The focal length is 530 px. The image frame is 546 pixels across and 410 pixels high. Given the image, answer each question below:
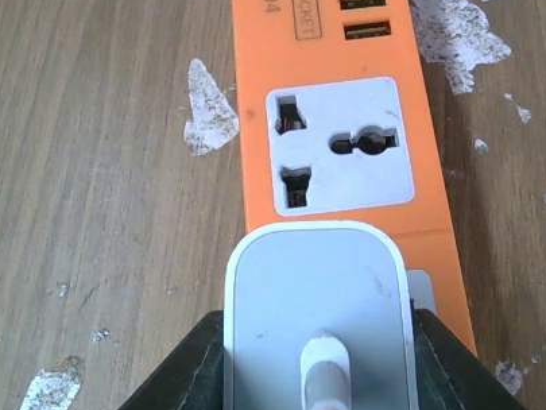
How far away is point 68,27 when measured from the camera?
7.26 inches

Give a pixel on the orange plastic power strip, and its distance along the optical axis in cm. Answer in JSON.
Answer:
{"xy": [316, 37], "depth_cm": 13.6}

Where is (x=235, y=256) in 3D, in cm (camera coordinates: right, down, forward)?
(-0.6, 0.8, 8.1)

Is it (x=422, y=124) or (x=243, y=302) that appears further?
(x=422, y=124)

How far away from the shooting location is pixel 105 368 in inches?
6.02

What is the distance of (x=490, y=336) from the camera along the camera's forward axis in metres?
0.14

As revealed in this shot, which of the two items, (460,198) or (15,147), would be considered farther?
(15,147)

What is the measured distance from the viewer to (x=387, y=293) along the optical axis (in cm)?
7.8

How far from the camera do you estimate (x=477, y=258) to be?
14.8 cm

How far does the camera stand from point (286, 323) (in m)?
0.08

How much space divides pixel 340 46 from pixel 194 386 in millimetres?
96

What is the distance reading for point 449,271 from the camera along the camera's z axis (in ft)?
0.39

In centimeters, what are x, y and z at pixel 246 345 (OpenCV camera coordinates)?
(-0.4, 2.0, 7.8)

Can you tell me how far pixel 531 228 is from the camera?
0.484 feet

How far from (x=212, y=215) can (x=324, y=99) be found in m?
0.05

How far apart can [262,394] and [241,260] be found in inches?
0.74

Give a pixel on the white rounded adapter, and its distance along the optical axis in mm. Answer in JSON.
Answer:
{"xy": [313, 294], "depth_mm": 79}

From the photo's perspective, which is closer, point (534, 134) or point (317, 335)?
point (317, 335)

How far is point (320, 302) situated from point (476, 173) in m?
0.10
